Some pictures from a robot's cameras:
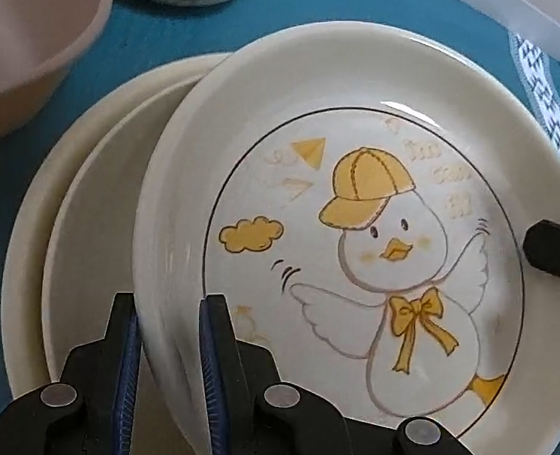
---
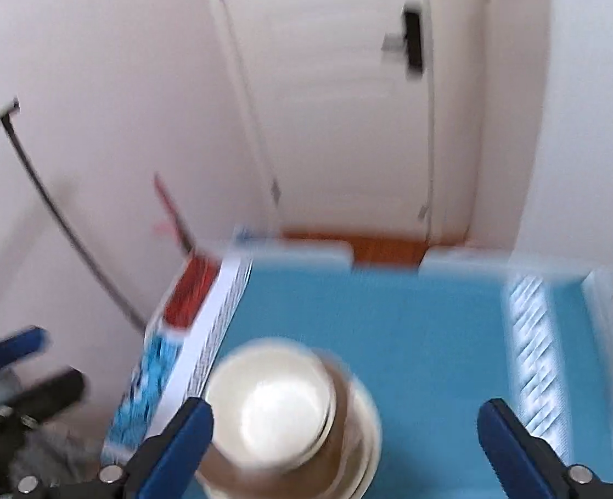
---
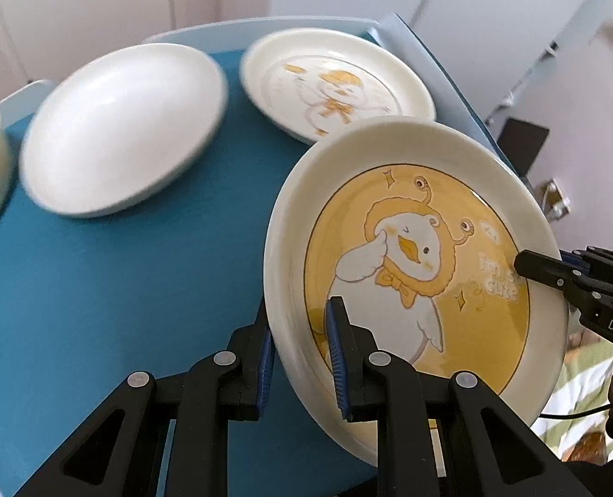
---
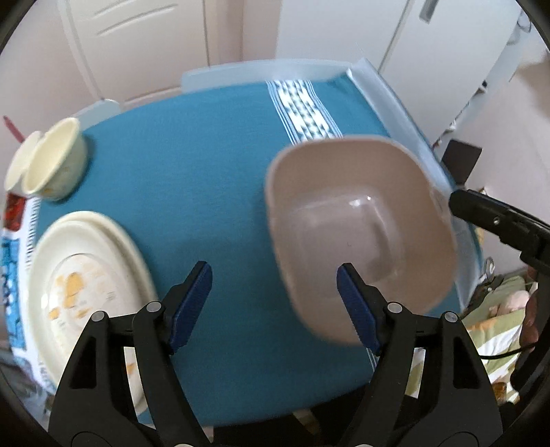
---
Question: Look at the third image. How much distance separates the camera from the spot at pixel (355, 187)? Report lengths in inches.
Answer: The camera is 6 inches from the spot at pixel (355, 187).

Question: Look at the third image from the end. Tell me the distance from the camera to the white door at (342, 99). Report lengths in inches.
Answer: It's about 51 inches away.

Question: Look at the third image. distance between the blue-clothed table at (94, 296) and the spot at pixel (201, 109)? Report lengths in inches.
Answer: Somewhere around 7 inches.

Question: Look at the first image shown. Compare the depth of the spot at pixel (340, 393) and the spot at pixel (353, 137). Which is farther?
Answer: It would be the spot at pixel (353, 137).

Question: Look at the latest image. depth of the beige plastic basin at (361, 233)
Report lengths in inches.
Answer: I'd estimate 8 inches.

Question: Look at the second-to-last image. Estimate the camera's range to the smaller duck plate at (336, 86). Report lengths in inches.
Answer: Approximately 10 inches.

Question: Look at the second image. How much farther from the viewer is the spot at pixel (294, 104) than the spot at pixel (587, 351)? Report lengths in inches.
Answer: The spot at pixel (294, 104) is 41 inches farther back.

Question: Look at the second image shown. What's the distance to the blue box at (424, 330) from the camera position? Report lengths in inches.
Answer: The camera is 16 inches from the blue box at (424, 330).

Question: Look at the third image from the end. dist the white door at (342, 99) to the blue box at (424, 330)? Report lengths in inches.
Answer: My estimate is 45 inches.

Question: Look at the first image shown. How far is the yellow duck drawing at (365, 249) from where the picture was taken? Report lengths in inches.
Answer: About 7 inches from the camera.

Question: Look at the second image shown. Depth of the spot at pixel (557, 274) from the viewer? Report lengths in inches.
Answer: The depth is 16 inches.

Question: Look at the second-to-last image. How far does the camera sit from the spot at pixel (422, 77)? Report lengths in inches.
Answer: Approximately 10 inches.

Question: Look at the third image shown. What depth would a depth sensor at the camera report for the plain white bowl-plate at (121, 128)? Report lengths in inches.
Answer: Looks like 8 inches.

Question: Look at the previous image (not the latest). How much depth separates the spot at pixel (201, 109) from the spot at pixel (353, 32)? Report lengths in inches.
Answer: Close to 3 inches.

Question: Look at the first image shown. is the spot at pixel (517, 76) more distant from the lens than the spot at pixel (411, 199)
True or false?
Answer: True

